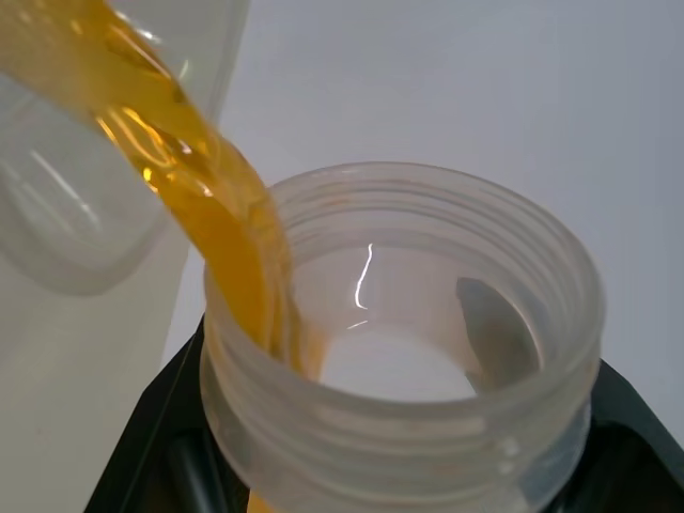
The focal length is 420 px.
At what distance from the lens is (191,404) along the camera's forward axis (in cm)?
6.5
